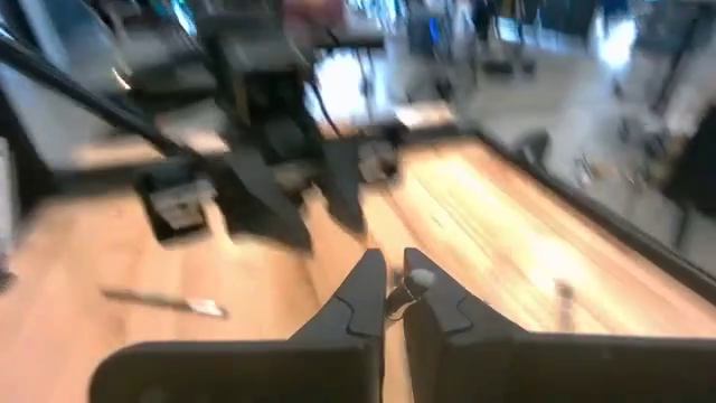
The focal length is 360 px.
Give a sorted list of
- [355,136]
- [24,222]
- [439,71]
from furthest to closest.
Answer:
[439,71], [24,222], [355,136]

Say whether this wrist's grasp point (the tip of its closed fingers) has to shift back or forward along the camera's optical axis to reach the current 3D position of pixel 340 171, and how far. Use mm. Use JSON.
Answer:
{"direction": "forward", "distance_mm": 115}

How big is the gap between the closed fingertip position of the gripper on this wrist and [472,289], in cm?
31.2

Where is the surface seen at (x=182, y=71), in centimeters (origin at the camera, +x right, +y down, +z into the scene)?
(-40.4, -31.2, 84.8)

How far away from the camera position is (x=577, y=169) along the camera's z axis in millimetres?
2273

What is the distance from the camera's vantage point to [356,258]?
1.410 ft

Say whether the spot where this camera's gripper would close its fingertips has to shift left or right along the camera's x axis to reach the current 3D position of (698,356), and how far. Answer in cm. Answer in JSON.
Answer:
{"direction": "right", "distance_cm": 2.2}

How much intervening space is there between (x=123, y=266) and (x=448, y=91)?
328.2cm

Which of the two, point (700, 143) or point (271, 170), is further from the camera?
point (700, 143)

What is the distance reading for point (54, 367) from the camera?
311mm

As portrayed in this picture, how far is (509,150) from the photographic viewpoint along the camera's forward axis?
0.633 m

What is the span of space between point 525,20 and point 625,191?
3.017 meters

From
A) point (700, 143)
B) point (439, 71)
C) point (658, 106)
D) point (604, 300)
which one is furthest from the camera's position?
point (439, 71)

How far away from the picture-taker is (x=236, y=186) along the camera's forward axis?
21.0 centimetres

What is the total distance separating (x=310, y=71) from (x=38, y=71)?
0.418 m

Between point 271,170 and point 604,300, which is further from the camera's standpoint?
point 604,300

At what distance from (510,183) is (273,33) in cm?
45.3

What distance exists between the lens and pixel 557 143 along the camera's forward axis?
256.7cm

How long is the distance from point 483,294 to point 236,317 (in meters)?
0.255

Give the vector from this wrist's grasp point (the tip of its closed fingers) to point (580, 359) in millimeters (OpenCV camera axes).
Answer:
(12, -3, -74)

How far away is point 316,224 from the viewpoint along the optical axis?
483mm

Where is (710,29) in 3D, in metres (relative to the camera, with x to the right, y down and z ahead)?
(2.550, -1.246, 2.587)

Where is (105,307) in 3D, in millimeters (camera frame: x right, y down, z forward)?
(-253, 105, 365)

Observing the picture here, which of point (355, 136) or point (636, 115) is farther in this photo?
point (636, 115)

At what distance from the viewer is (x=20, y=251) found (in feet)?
1.424

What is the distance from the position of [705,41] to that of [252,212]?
3.764 meters

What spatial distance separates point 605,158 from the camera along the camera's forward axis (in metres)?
2.392
